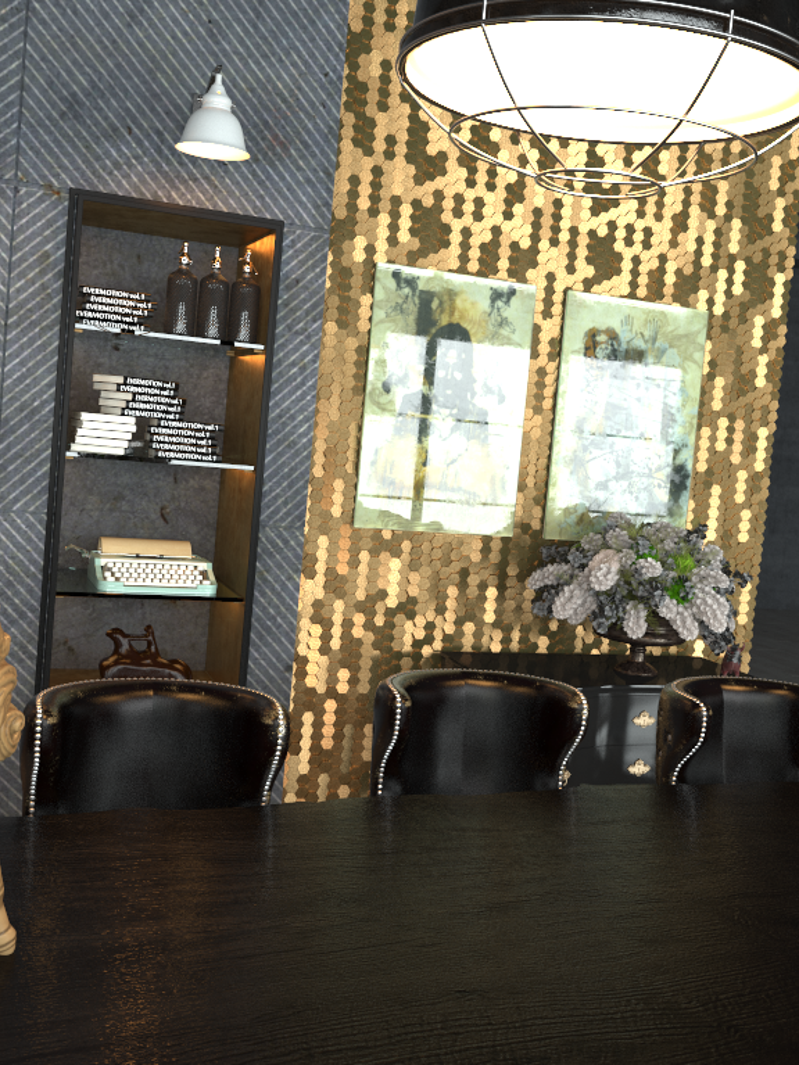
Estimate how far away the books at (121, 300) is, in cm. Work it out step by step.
Opposite edges: (77, 297), (155, 301)
True span ~ 28.5 cm
Apparent span = sqrt((155 - 77)**2 + (301 - 297)**2) = 78 px
Focal length ~ 1230 px
Depth = focal length * true span / apparent span = 1230 * 28.5 / 78 = 449.4 cm
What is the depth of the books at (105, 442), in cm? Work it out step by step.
Opposite edges: (75, 441), (130, 446)
True span ~ 20.0 cm
Apparent span = sqrt((130 - 75)**2 + (446 - 441)**2) = 55 px
Depth = focal length * true span / apparent span = 1230 * 20.0 / 55 = 447.3 cm
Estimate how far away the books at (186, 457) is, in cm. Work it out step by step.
Opposite edges: (149, 454), (219, 456)
True span ~ 26.2 cm
Apparent span = sqrt((219 - 149)**2 + (456 - 454)**2) = 70 px
Depth = focal length * true span / apparent span = 1230 * 26.2 / 70 = 460.4 cm
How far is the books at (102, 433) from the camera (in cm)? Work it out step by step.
Opposite edges: (76, 434), (133, 432)
True span ~ 21.1 cm
Apparent span = sqrt((133 - 76)**2 + (434 - 432)**2) = 57 px
Depth = focal length * true span / apparent span = 1230 * 21.1 / 57 = 455.3 cm
